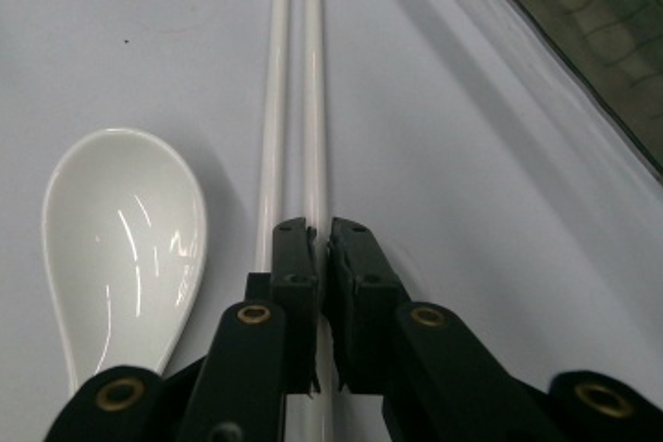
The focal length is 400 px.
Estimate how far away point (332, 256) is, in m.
0.088
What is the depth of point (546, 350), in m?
0.104
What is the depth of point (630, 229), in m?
0.111
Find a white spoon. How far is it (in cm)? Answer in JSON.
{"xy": [124, 220], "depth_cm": 11.7}
